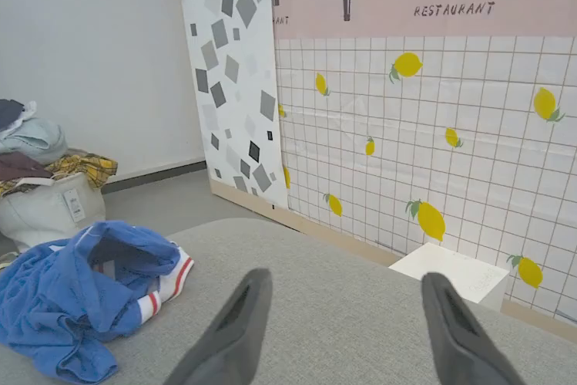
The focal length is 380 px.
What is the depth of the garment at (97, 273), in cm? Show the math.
Physical span ≈ 14.0 cm
Edge pixels: (30, 356), (136, 227)
Span in pixels = √((136 - 30)² + (356 - 227)²) = 167 px
Depth = focal length · physical span / span in pixels = 380 · 14.0 / 167 = 31.9 cm
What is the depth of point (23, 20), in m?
1.419
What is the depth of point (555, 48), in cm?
67.4
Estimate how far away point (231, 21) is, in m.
1.243
